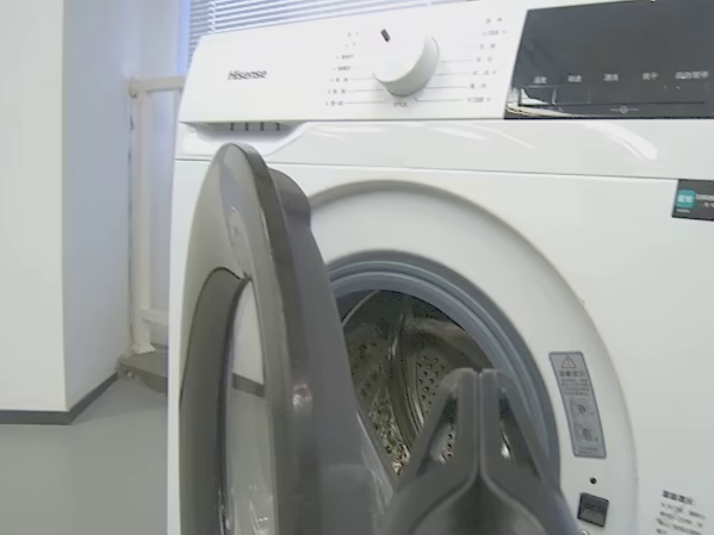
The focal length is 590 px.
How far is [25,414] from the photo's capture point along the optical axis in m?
1.708

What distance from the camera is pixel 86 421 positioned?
5.506ft

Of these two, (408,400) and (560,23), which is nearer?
(560,23)

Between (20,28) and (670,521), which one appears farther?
(20,28)

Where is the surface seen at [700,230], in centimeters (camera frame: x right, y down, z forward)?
(20.9, -2.3, 32.6)

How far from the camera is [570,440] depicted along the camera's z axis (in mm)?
395

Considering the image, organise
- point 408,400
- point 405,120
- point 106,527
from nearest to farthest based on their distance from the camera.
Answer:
point 405,120, point 408,400, point 106,527

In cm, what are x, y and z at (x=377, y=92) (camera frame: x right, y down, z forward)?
(1.7, -13.5, 45.8)

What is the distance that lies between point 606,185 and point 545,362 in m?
0.134

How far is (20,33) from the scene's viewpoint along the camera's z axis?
4.993ft

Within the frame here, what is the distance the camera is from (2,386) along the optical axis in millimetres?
1672

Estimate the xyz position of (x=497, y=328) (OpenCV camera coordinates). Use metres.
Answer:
(0.102, 0.044, 0.412)

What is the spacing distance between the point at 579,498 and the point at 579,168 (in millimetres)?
231

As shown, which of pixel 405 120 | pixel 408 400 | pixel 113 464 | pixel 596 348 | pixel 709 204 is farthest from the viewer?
pixel 113 464

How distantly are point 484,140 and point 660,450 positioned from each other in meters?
0.242

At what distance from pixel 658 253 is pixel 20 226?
165.5 centimetres

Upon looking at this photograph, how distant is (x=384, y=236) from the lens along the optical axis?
464 mm

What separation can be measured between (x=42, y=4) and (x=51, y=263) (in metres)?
0.626

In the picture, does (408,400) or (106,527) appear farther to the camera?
(106,527)

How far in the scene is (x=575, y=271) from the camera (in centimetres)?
37.5

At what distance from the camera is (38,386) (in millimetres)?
1699

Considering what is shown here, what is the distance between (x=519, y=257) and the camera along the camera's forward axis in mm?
402

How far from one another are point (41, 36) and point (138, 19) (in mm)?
394
